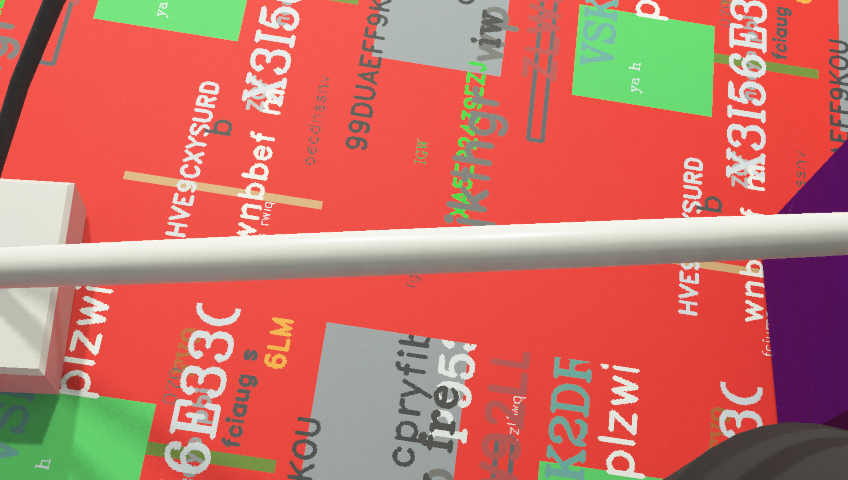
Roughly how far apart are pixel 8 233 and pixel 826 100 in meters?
0.351

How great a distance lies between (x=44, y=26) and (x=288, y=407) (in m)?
0.168

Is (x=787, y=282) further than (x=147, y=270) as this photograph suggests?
Yes

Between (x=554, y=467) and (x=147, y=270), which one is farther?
(x=554, y=467)

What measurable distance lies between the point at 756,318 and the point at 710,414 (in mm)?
47

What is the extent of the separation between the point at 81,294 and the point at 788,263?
0.910 ft

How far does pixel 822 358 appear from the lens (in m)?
0.413

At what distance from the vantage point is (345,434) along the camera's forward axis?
0.435 m

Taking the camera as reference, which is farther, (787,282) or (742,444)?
(787,282)

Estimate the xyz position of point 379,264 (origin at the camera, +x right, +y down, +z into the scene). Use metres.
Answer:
(-0.008, 0.005, 0.216)

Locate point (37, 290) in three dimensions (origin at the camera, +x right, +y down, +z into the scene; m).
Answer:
(-0.140, 0.018, 0.415)

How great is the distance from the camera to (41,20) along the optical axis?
35.4 centimetres

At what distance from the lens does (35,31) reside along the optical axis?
1.170ft

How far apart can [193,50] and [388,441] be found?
0.189 m

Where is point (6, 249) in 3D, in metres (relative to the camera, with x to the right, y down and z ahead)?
(-0.089, 0.002, 0.243)

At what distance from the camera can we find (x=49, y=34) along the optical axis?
35.9 cm

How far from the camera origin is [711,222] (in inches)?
8.71

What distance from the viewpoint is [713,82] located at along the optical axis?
51.1cm

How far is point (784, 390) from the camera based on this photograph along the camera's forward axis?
446mm

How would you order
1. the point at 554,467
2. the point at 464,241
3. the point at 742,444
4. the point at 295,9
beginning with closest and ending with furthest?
1. the point at 464,241
2. the point at 742,444
3. the point at 554,467
4. the point at 295,9

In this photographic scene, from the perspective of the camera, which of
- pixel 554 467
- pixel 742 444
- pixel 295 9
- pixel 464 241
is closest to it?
pixel 464 241

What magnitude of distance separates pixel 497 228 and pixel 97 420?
0.262 metres

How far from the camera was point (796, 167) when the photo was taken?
49.8 cm
